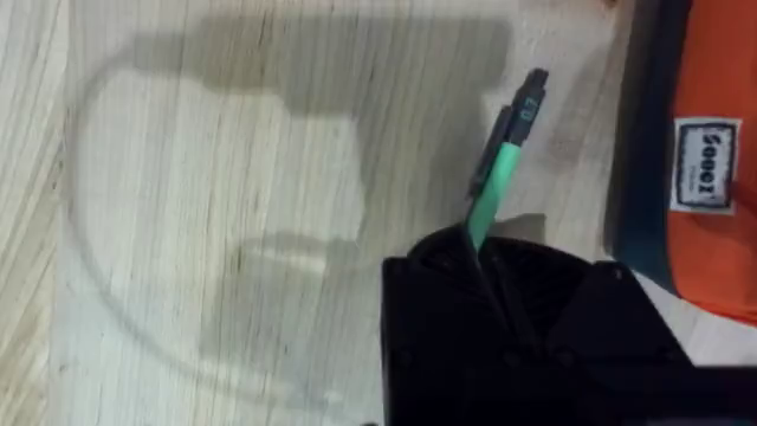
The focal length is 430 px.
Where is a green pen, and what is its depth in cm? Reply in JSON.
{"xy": [516, 117], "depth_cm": 19.1}
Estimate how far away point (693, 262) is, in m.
0.17
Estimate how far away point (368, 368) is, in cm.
22.3
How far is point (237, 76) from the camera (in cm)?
18.6
